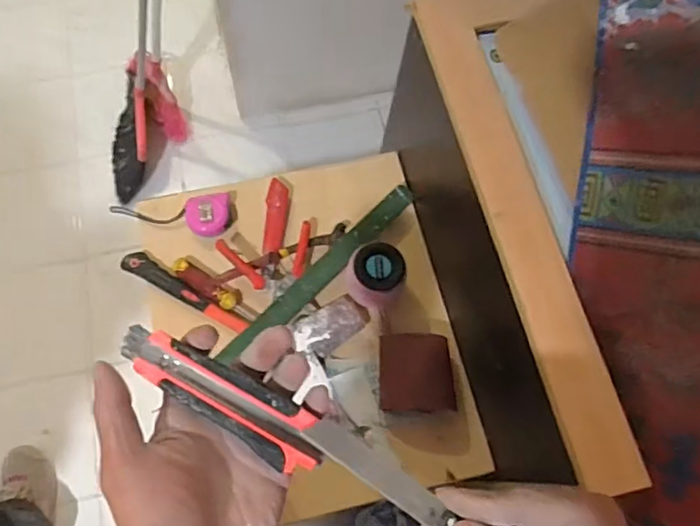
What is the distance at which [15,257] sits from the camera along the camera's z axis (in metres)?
1.448

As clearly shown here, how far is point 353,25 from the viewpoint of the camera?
55.70 inches

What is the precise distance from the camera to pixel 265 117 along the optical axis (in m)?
1.592

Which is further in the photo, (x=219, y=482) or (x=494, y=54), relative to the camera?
(x=494, y=54)

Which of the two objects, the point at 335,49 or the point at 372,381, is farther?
the point at 335,49

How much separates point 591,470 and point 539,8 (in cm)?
50.5

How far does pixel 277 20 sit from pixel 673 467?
1.225 meters

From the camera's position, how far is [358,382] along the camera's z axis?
82.6 centimetres

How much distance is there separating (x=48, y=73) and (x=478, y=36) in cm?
149.7

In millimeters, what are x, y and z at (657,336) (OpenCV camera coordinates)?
(300, 72, 583)

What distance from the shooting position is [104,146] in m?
1.613

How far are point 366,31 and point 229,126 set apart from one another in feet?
1.644

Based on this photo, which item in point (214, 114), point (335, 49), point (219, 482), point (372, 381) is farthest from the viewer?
point (214, 114)

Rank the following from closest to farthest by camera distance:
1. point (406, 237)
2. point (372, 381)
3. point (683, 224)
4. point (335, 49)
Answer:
point (683, 224) → point (372, 381) → point (406, 237) → point (335, 49)

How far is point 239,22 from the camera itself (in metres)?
1.379

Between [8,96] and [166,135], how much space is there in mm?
532

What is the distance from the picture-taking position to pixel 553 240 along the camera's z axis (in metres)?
0.634

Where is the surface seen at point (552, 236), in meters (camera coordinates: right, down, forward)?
(0.219, -0.028, 0.640)

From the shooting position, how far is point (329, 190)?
0.915m

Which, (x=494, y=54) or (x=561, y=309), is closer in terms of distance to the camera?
(x=561, y=309)

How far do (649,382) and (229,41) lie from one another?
47.91 inches

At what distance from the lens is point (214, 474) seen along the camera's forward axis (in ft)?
1.092

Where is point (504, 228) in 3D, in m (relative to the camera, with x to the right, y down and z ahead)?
(0.165, -0.037, 0.631)
